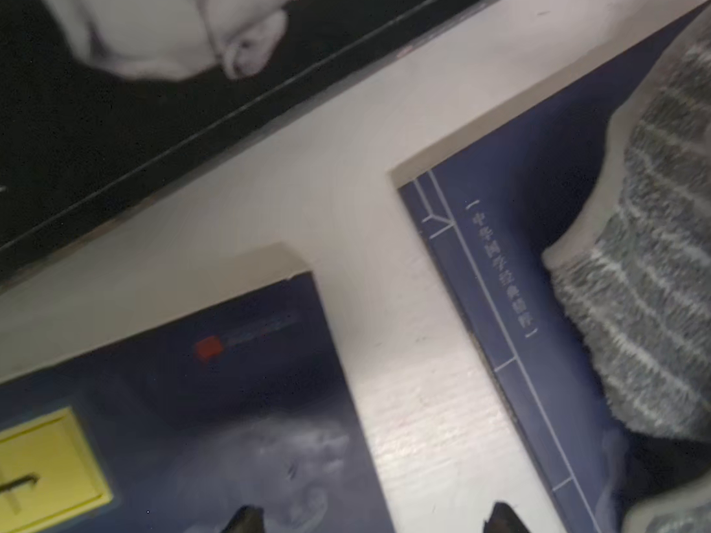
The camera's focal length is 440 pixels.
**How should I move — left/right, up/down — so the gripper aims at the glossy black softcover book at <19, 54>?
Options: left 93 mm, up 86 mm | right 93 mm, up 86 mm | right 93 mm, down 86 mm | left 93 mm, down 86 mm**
left 93 mm, up 86 mm

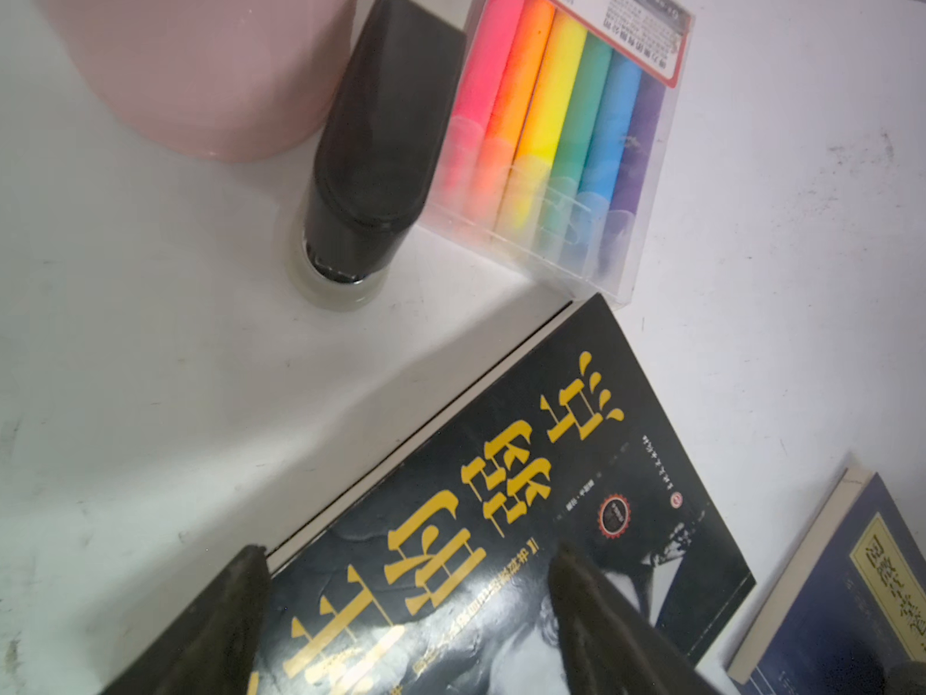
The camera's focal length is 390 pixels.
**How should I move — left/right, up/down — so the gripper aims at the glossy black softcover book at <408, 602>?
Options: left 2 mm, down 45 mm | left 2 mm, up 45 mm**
left 2 mm, down 45 mm

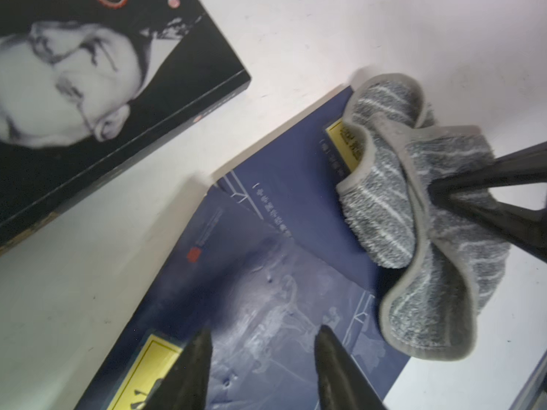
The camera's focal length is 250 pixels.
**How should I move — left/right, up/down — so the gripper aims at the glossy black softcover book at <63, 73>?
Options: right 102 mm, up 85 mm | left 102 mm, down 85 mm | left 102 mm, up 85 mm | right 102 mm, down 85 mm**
left 102 mm, up 85 mm

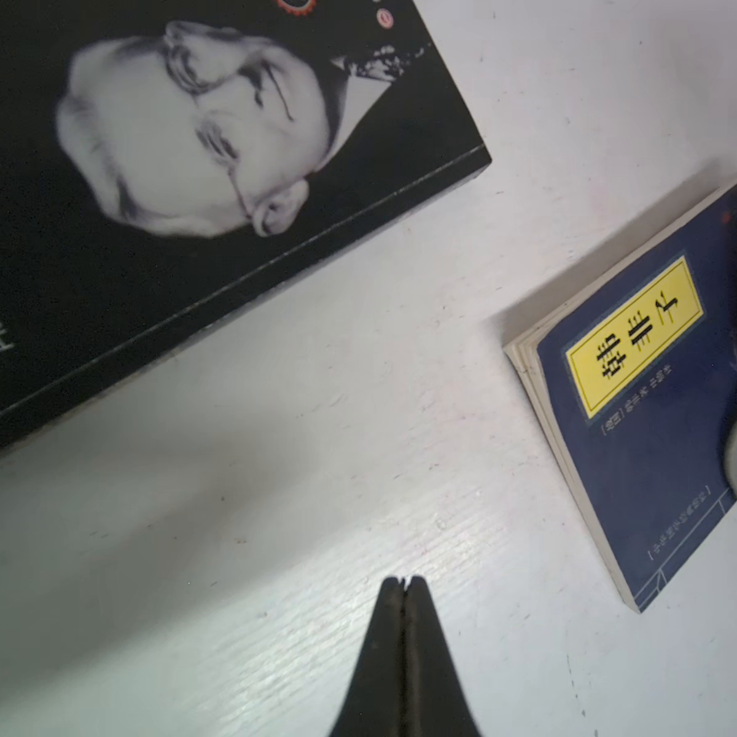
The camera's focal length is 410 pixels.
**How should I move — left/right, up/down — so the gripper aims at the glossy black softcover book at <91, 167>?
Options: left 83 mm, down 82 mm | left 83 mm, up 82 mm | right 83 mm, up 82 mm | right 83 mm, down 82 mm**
left 83 mm, up 82 mm

